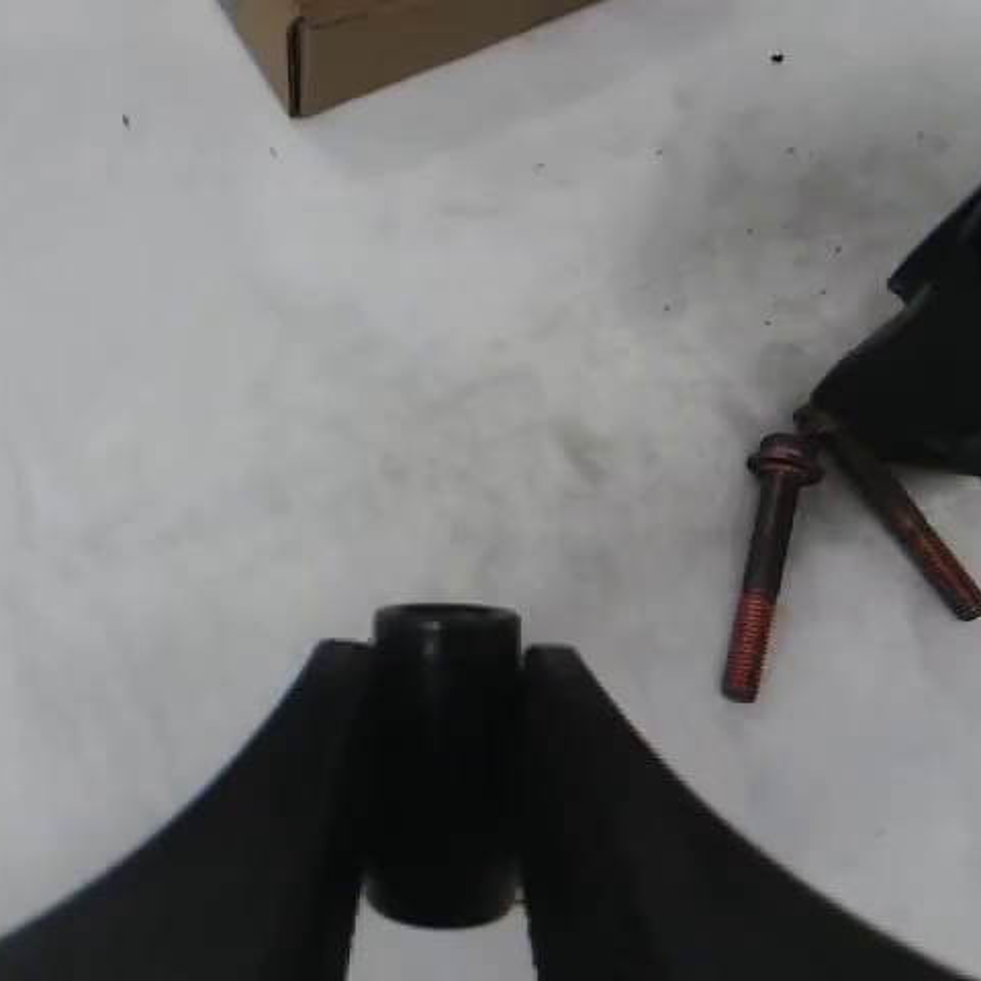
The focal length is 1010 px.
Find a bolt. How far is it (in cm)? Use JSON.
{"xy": [785, 464], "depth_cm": 27.8}
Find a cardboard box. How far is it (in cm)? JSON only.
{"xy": [325, 52], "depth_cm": 28.7}
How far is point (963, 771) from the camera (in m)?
0.270
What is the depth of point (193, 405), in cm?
27.6
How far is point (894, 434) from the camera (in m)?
0.237
